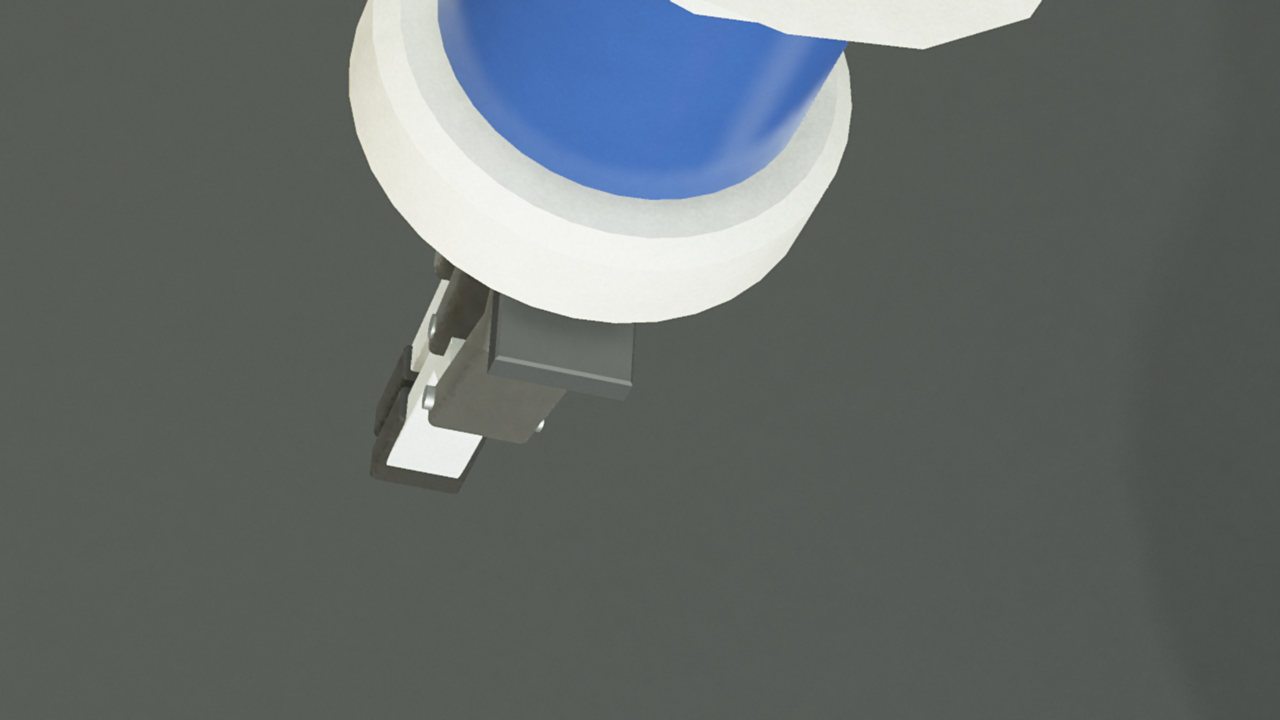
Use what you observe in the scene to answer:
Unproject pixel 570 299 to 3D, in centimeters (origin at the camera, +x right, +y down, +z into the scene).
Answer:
(-1.1, -1.0, 66.7)

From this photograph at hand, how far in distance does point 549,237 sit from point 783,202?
4.1cm

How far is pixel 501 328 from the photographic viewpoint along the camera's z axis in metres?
0.671

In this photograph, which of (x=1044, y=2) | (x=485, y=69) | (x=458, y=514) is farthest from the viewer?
(x=1044, y=2)

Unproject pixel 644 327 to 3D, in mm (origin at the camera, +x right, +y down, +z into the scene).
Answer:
(1, -9, 1192)

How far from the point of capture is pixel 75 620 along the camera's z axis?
3.757 feet

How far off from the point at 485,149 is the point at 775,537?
0.513 meters

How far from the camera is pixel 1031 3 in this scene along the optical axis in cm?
55.3

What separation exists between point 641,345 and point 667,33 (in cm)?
57.0

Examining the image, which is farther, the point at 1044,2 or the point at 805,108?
the point at 1044,2

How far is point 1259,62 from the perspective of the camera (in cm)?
123.8

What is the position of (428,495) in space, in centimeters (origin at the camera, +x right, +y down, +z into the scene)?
(-6.0, 3.8, 116.5)

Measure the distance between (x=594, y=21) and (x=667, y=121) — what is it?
24mm

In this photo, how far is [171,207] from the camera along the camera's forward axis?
3.964 ft

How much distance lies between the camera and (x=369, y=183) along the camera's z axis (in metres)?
1.213

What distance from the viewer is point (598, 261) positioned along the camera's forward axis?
2.157 feet

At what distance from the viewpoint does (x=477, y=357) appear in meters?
0.699

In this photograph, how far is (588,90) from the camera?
0.637 meters

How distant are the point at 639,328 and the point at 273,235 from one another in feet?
0.366

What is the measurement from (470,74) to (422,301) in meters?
0.542

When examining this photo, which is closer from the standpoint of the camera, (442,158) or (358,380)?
(442,158)

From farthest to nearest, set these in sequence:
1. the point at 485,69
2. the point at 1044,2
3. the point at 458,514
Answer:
the point at 1044,2
the point at 458,514
the point at 485,69
